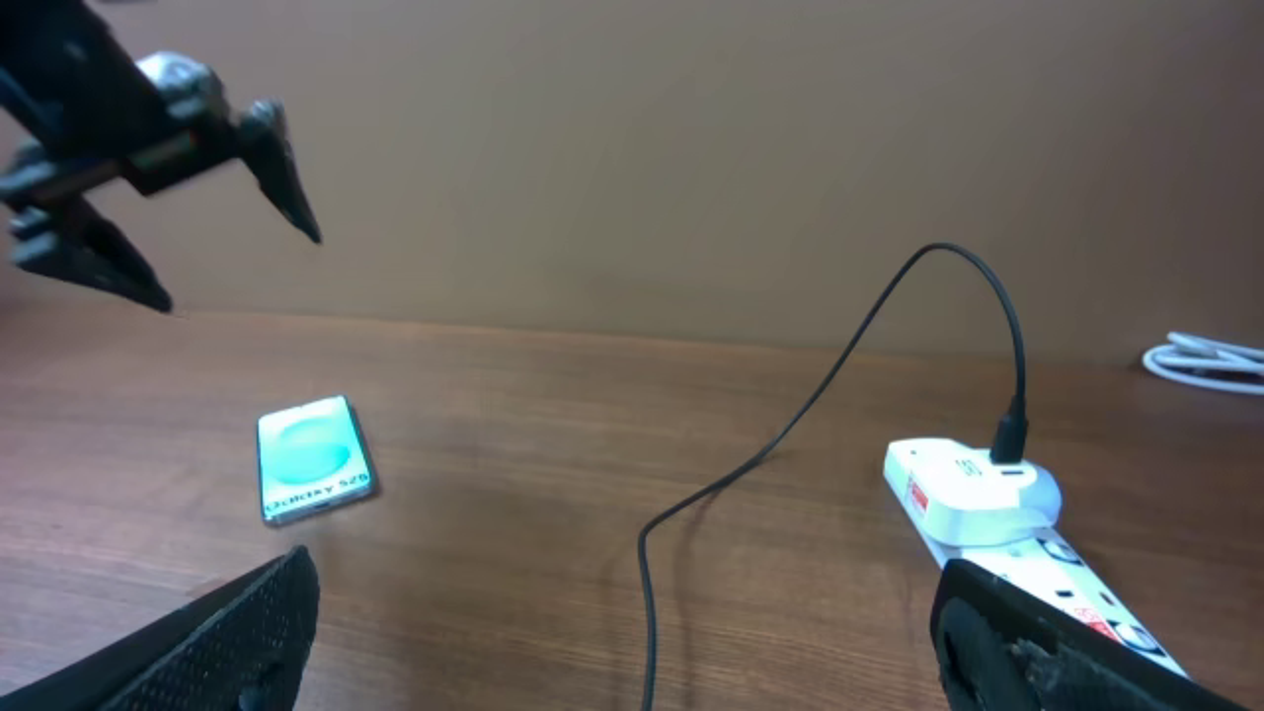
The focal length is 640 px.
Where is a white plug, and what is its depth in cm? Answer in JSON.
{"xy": [976, 502], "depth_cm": 31.6}
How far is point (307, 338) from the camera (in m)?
0.67
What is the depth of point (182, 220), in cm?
71.2
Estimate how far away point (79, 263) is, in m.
0.32
